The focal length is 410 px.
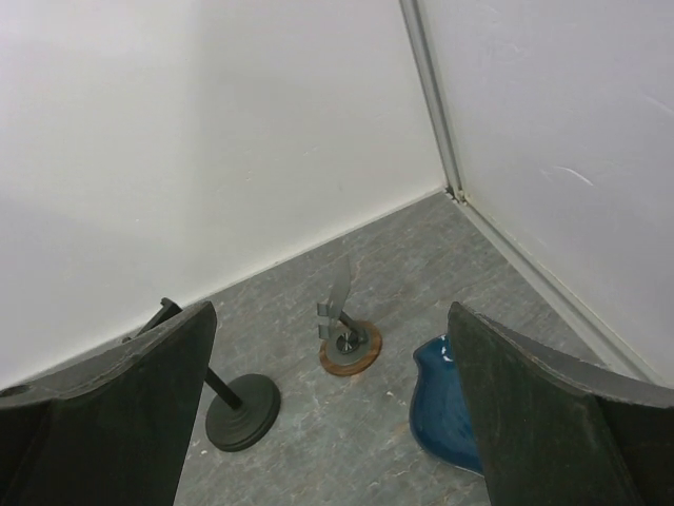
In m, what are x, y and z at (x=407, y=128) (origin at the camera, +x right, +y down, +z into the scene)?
(0.134, -0.234, 0.765)

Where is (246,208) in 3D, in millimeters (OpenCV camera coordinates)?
(-169, -88, 792)

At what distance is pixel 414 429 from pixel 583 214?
30.0 centimetres

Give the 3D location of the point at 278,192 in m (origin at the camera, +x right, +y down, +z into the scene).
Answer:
(-0.108, -0.118, 0.787)

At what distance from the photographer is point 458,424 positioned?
17.06 inches

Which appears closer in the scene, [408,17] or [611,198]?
[611,198]

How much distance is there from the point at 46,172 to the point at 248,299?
0.41 meters

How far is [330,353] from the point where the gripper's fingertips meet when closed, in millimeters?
457

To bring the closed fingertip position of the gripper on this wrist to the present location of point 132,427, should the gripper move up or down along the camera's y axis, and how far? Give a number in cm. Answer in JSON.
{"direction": "down", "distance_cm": 1.7}

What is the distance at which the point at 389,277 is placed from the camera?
67.6cm

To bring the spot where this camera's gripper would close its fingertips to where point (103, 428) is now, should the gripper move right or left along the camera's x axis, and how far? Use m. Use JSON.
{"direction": "left", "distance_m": 0.043}

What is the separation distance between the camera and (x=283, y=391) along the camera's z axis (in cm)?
58.2

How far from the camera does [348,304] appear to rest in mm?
668

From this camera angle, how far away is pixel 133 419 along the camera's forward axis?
90 mm

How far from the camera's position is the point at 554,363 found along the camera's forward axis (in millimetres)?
89

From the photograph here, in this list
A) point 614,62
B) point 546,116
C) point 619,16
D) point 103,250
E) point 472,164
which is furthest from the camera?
point 103,250

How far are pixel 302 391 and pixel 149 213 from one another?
44.6 centimetres

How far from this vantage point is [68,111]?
648 mm

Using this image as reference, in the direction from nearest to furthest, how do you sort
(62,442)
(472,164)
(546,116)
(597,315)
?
(62,442) → (546,116) → (597,315) → (472,164)

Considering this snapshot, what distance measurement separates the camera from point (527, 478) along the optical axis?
8.9cm

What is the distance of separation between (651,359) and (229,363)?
56.6 centimetres

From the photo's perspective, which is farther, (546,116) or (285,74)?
(285,74)

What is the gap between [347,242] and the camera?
799mm

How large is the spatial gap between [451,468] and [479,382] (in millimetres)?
365

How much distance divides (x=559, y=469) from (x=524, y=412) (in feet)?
0.05

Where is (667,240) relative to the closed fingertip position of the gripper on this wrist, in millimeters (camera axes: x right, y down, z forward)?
(288, -32, 202)

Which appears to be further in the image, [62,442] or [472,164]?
[472,164]
